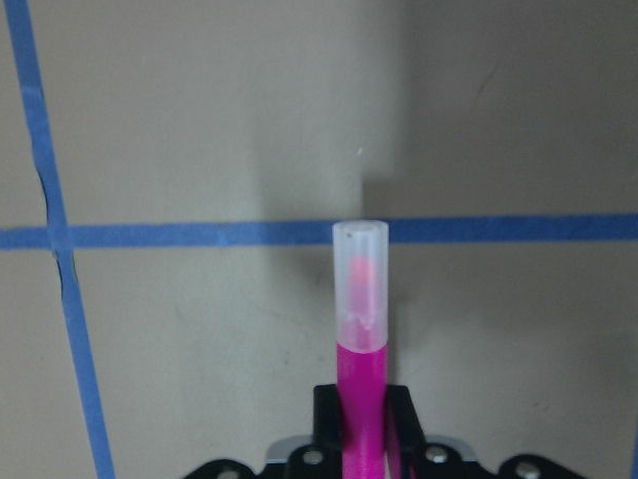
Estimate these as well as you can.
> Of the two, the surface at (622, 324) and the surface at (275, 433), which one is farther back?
the surface at (275, 433)
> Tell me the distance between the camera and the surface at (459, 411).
approximately 20.1 centimetres
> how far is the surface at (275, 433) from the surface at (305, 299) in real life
approximately 6.7 centimetres
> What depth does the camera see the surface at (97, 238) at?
approximately 20.4 centimetres
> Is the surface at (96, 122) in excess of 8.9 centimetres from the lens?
yes
